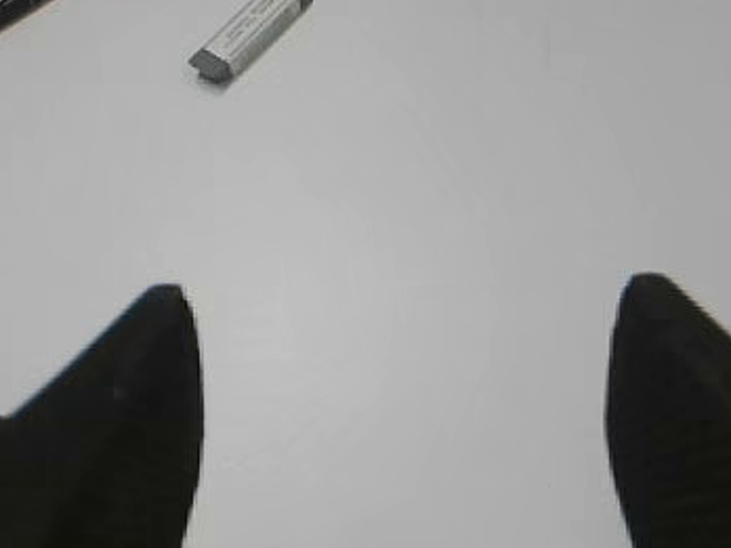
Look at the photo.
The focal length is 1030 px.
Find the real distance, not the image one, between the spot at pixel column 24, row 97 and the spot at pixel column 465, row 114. about 18.2cm
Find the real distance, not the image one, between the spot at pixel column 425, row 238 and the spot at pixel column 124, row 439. about 29.7cm
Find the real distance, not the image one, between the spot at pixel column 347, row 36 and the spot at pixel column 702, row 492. about 36.2cm
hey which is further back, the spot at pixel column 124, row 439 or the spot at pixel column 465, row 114 the spot at pixel column 465, row 114
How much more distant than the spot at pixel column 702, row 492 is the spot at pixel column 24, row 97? about 33.7cm
